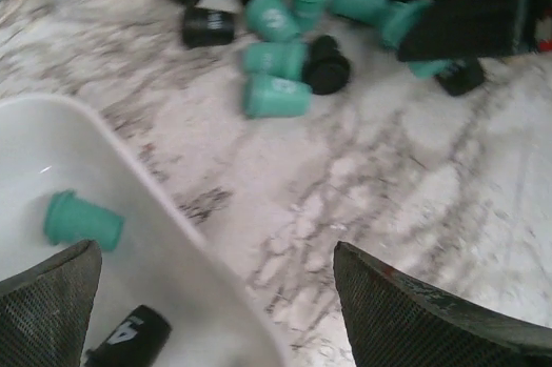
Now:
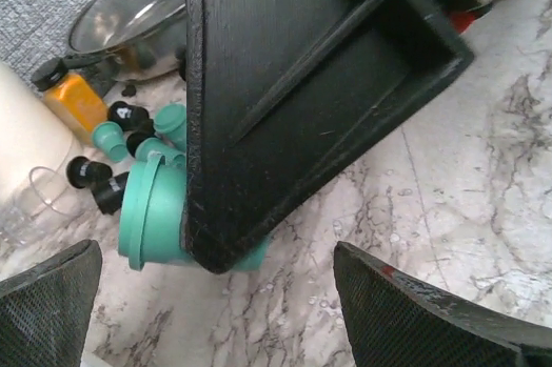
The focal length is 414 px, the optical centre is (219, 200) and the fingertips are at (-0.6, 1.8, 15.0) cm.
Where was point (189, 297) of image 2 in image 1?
[254, 190]
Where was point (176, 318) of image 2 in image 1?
[234, 204]
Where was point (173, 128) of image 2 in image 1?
[310, 0]
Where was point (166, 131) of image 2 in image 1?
out of view
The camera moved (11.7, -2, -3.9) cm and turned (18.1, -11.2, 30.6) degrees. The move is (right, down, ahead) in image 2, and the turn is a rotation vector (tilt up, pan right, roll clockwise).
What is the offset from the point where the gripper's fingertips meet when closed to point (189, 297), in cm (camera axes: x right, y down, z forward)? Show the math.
In image 1: (254, 190)
Lens distortion: small
Corrected for the turn = (254, 190) rotated by (-18.1, 11.2, -30.6) degrees = (362, 280)
Disparity in x = 362 − 189 = 173 px
Pixels from centre = 362 − 219 = 143 px
Depth = (focal length × move right − pixels from centre × move ahead) / disparity = (414 × 11.7 − 143 × (-3.9)) / 173 = (4843.8 − (-557.7)) / 173 = 5401.5 / 173 = 31.2 cm
Right of the camera = (x − centre x) × depth / focal length = (189 − 219) × 31.2 / 414 = -2.3 cm
Down from the camera = (y − centre y) × depth / focal length = (297 − 200) × 31.2 / 414 = 7.3 cm
From the fingertips = (right, down, depth) − fingertips = (-2.3, 7.3, 31.2) − (-0.6, 1.8, 15.0) = (-1.7, 5.5, 16.2) cm
Would the fingertips close on that exact spot? no
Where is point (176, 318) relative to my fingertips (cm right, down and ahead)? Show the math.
In image 1: (234, 204)
Lens distortion: small
Corrected for the turn = (234, 204) rotated by (-18.1, 11.2, -30.6) degrees = (352, 304)
Disparity in x = 352 − 176 = 176 px
Pixels from centre = 352 − 219 = 133 px
Depth = (focal length × move right − pixels from centre × move ahead) / disparity = (414 × 11.7 − 133 × (-3.9)) / 176 = (4843.8 − (-518.7)) / 176 = 5362.5 / 176 = 30.5 cm
Right of the camera = (x − centre x) × depth / focal length = (176 − 219) × 30.5 / 414 = -3.2 cm
Down from the camera = (y − centre y) × depth / focal length = (318 − 200) × 30.5 / 414 = 8.7 cm
From the fingertips = (right, down, depth) − fingertips = (-3.2, 8.7, 30.5) − (-0.6, 1.8, 15.0) = (-2.6, 6.9, 15.5) cm
Would the fingertips close on that exact spot? no
